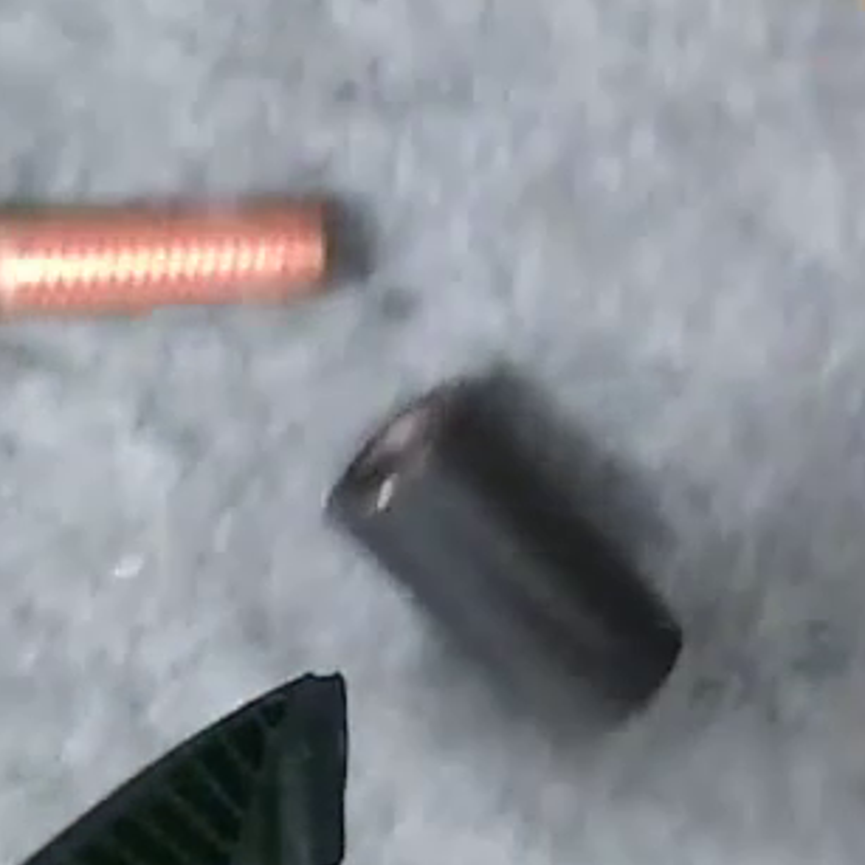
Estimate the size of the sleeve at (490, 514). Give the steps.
Actual span ~ 3.8 cm
Opposite edges: (392, 414), (660, 688)
Span in the image = sqrt((660 - 392)**2 + (688 - 414)**2) = 383 px
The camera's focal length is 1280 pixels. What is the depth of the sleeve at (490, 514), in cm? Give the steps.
Distance = focal length * actual span / span in the image = 1280 * 3.8 / 383 = 12.7 cm
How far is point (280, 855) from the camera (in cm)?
11.6
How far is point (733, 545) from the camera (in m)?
0.136
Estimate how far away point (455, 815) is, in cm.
14.9
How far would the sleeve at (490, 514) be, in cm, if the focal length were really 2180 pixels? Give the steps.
Distance = focal length * actual span / span in the image = 2180 * 3.8 / 383 = 21.6 cm
